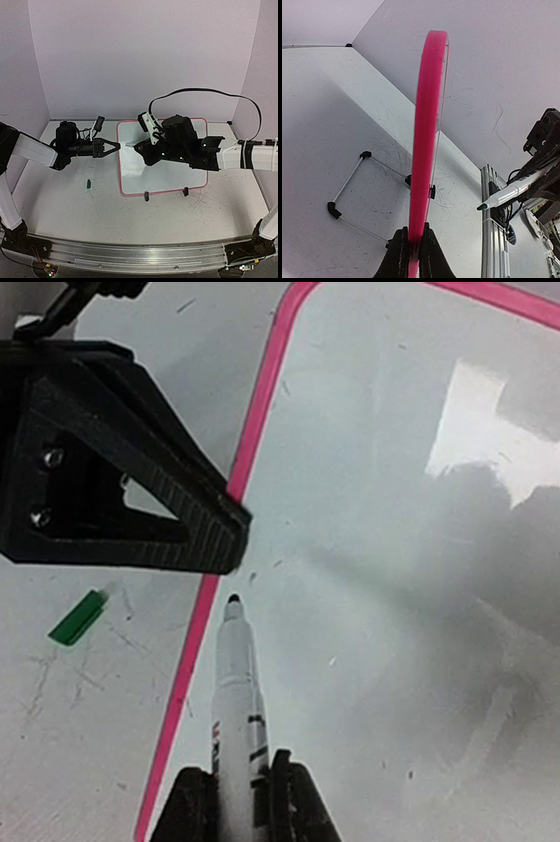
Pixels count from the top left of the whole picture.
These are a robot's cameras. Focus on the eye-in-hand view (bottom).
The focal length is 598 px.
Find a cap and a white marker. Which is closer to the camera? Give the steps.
Cap: pixel (80, 617), depth ≈ 37.2 cm
White marker: pixel (236, 717), depth ≈ 10.2 cm
Compare the depths: 10.2 < 37.2
Closer: white marker
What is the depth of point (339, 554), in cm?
16.1
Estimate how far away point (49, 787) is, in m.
0.308
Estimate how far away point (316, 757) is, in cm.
17.6
